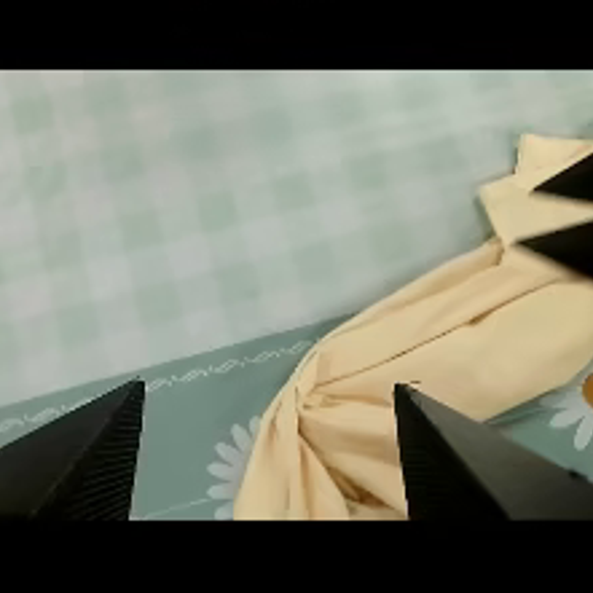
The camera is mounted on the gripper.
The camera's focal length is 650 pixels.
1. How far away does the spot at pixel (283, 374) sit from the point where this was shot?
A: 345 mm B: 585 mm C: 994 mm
B
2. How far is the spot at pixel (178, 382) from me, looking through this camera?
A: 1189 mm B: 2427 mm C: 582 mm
C
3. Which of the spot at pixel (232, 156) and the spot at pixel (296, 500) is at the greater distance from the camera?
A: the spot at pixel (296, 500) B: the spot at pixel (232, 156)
B
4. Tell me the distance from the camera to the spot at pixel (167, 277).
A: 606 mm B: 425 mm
A
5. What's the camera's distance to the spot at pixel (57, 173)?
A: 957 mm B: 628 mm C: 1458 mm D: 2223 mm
B
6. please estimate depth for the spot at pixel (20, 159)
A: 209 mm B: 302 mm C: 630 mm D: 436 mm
C
